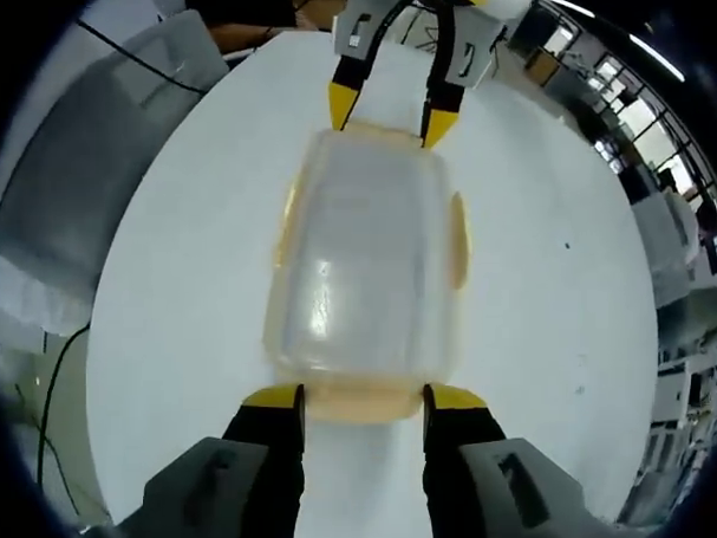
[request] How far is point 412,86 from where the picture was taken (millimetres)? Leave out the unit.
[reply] 340
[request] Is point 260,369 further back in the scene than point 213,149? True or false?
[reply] False
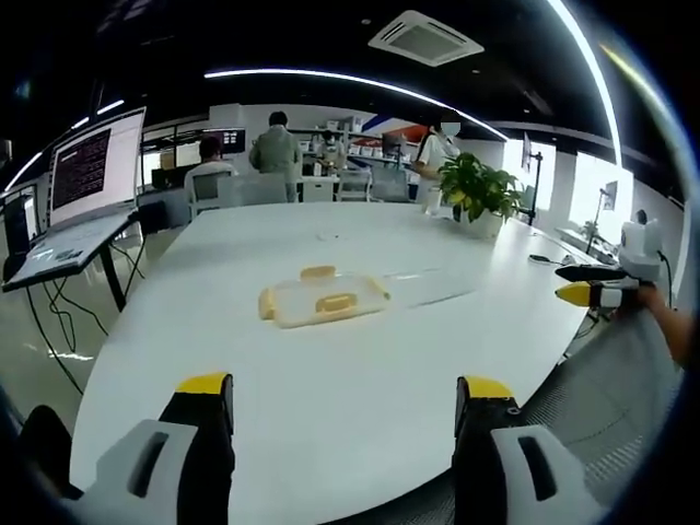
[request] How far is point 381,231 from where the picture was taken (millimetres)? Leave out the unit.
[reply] 761
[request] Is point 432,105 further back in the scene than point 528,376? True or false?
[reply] True
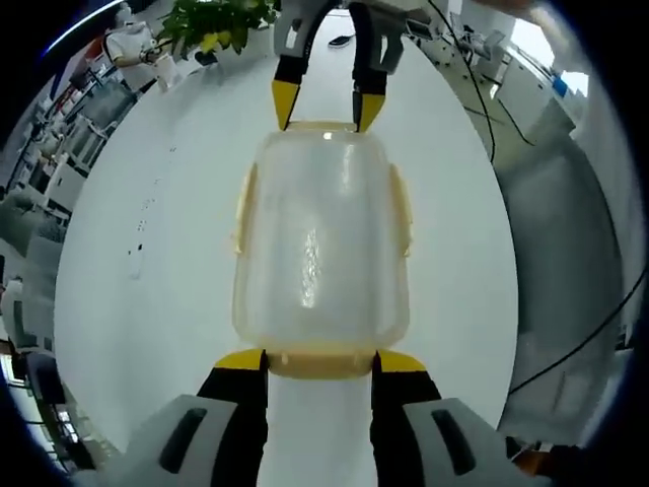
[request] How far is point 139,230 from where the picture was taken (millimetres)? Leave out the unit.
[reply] 282
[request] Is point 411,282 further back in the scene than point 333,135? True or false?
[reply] True
